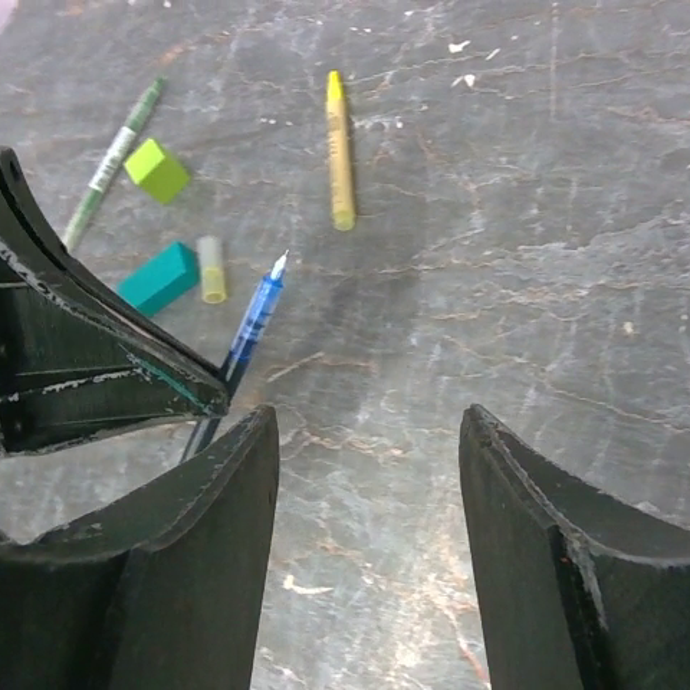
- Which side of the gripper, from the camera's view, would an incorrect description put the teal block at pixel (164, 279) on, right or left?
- right
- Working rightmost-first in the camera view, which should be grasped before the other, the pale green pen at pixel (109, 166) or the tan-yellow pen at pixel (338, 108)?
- the tan-yellow pen
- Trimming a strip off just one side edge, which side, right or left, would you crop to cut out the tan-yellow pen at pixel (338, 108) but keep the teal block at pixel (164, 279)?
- right
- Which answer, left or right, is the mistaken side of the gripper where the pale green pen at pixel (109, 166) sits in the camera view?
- right
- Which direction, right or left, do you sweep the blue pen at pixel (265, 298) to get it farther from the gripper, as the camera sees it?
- left
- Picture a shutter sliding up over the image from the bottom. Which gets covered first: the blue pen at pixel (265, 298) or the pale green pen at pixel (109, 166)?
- the blue pen
